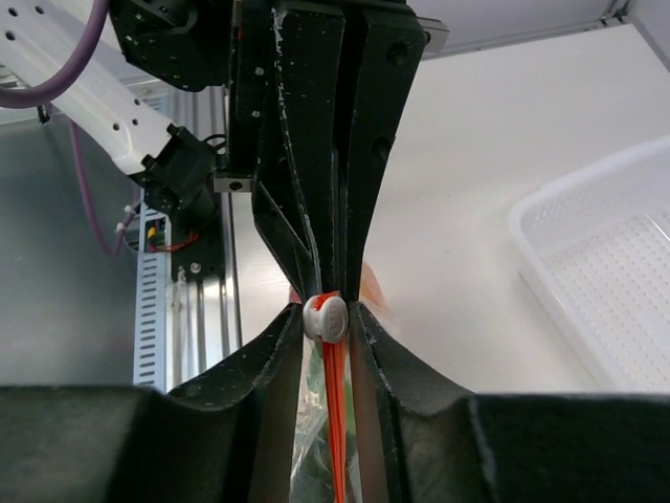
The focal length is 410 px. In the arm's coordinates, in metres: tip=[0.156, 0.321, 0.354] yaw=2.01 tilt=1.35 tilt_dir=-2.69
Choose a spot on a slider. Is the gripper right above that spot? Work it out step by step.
Slider: pixel (326, 318)
Going straight down, the gripper lands at: (324, 310)
Gap right in the image ≈ 0.001 m
Gap up in the image ≈ -0.005 m
Image right, in the arm's axes = (cos(yaw), sin(yaw)) = (cos(2.01), sin(2.01)) = (-0.425, 0.905)
Image up, in the arm's axes = (-sin(yaw), cos(yaw)) = (-0.905, -0.425)
Move = gap right × image right + gap up × image up = 0.001 × (-0.425, 0.905) + (-0.005) × (-0.905, -0.425) = (0.004, 0.003) m
New position = tip + move = (0.156, 0.321) + (0.004, 0.003) = (0.160, 0.324) m
Length of the move = √(0.004² + 0.003²) = 0.005 m
Lined up (within 0.02 m)? 0.005 < 0.02, so yes
